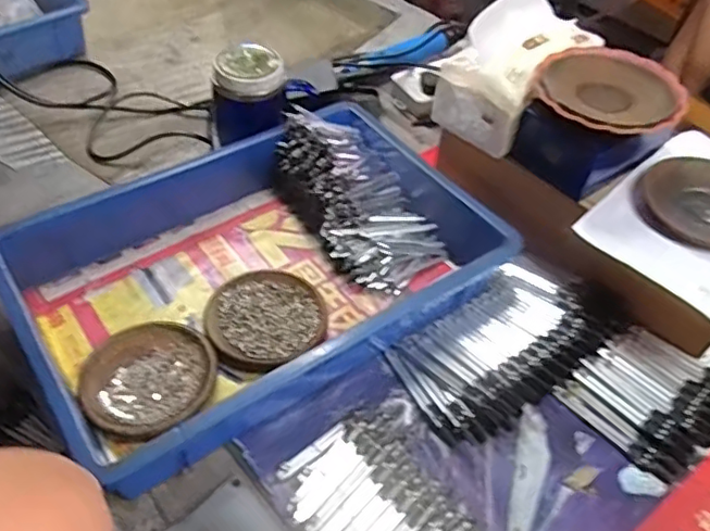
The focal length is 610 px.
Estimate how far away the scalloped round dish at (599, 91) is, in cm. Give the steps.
Endpoints: (533, 73), (688, 108)
True span: about 15.0 cm
Span in pixels = sqrt((688 - 533)^2 + (108 - 73)^2) = 159 px
Distance from the camera = focal length * true span / span in pixels = 610 * 15.0 / 159 = 57.5 cm
